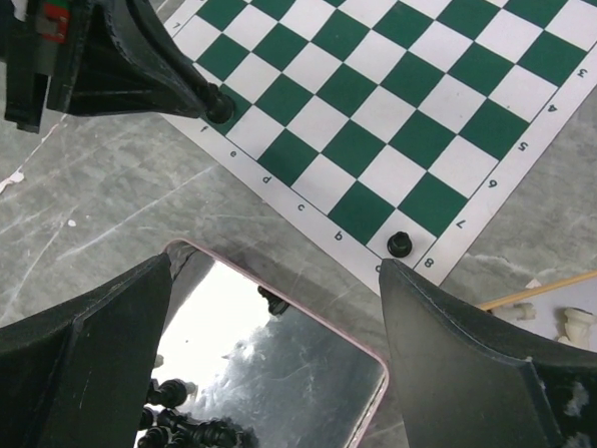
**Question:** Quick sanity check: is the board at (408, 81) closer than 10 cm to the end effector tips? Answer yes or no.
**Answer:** no

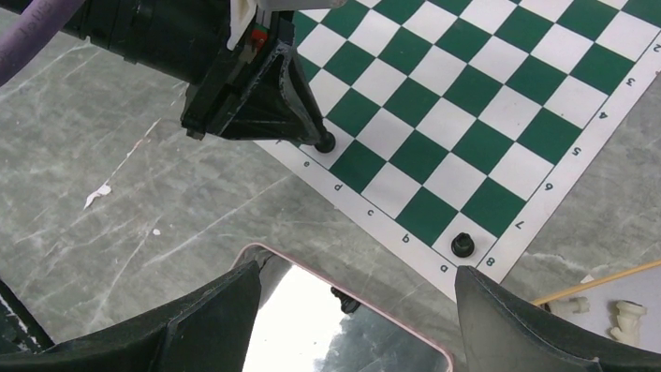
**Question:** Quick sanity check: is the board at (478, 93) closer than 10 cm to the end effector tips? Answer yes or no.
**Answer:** no

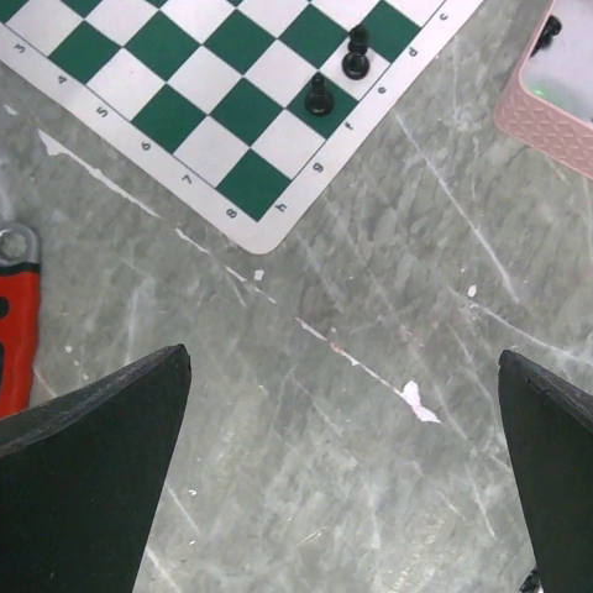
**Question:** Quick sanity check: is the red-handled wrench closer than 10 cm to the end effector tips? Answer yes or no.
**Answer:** no

